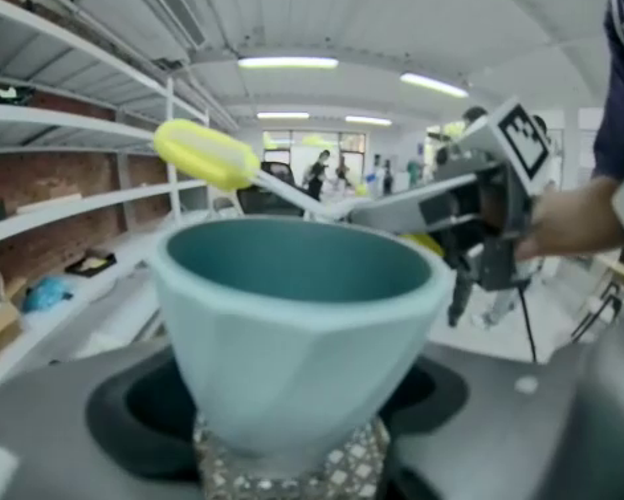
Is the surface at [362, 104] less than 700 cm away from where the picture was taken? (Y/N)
Y
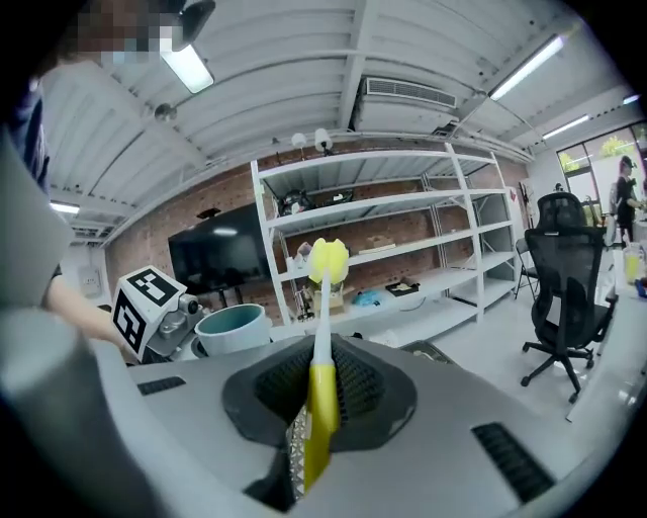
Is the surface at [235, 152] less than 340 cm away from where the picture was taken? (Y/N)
Y
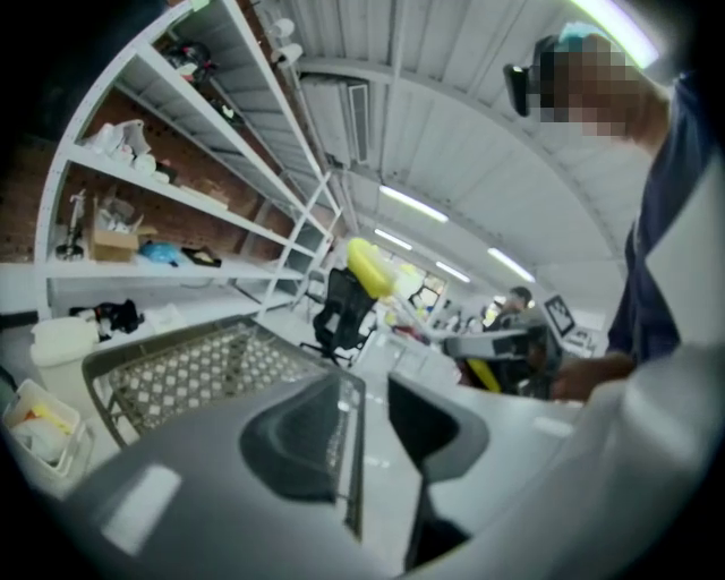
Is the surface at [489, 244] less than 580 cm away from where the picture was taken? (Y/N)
Y
